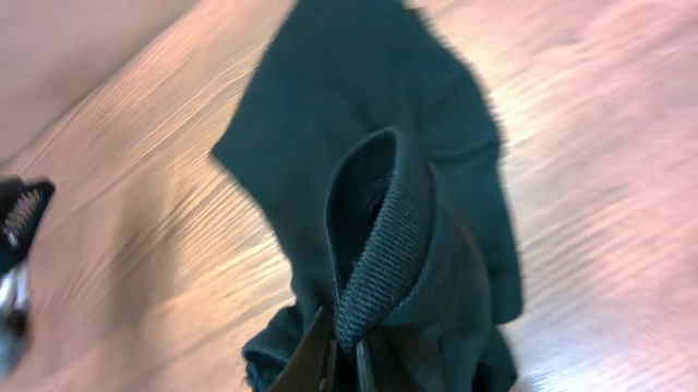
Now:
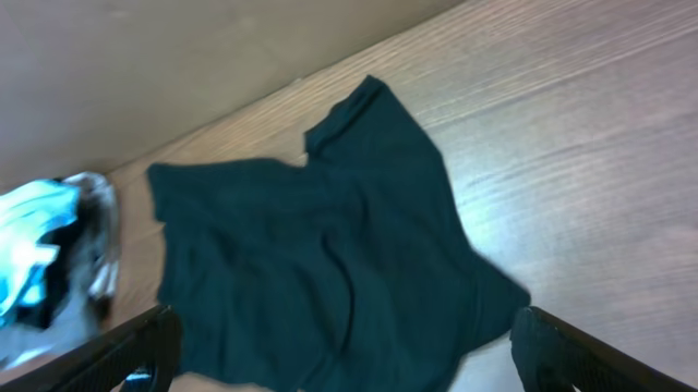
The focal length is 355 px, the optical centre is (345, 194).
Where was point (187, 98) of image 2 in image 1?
[50, 61]
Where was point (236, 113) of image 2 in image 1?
[117, 73]
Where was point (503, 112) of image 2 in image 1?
out of view
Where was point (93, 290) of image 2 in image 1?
[1, 305]
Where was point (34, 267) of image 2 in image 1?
out of view
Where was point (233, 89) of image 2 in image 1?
[104, 43]
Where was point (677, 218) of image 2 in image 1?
[548, 40]
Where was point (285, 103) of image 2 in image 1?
[166, 48]
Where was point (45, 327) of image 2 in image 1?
out of view
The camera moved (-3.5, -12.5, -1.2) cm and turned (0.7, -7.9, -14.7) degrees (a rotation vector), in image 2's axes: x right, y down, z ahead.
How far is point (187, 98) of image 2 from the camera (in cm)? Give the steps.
Same point in image 1: (50, 61)
Lens distortion: small
Corrected for the turn = (50, 61) rotated by (-0.7, 7.9, 14.7) degrees = (163, 19)
Disparity in y = 19 - 98 = -79 px
Pixels from centre = 19 - 194 = -175 px
Depth = (focal length × move down - pixels from centre × move ahead) / disparity = (355 × (-12.5) - (-175) × (-1.2)) / (-79) = (-4437.5 - 210) / (-79) = -4647.5 / (-79) = 58.8 cm
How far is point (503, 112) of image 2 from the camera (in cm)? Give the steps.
Same point in image 1: out of view, so can't triangulate
Depth ≈ 46.2 cm
